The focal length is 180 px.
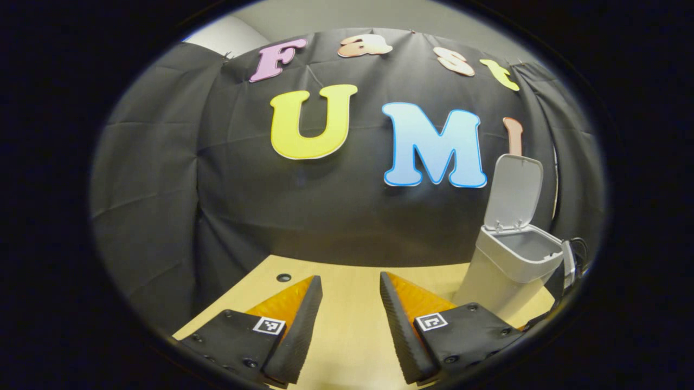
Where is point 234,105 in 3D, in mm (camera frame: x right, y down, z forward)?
(-562, -526, 594)

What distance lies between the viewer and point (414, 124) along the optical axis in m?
0.515

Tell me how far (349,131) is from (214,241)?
0.955 meters

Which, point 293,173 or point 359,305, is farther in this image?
point 293,173

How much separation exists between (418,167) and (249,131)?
0.696m

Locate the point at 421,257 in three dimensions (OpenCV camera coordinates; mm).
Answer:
(288, 261, 613)

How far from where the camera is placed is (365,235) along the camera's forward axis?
0.623m

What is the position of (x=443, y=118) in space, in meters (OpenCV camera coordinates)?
(0.348, -0.338, 0.499)

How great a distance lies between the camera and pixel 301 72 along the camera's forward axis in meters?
0.532

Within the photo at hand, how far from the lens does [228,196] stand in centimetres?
67.7

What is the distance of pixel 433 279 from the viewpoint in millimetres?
556

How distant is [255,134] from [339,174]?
0.421 m

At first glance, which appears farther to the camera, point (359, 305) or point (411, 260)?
point (411, 260)

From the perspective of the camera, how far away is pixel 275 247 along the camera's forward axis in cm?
69.2

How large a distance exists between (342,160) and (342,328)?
60.3 cm

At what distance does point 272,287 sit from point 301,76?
958 mm

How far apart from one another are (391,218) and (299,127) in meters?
0.509

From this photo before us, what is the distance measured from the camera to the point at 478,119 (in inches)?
18.03

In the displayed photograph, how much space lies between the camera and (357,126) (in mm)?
557

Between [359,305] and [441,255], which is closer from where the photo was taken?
[359,305]

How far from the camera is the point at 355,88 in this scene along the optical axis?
0.523 meters
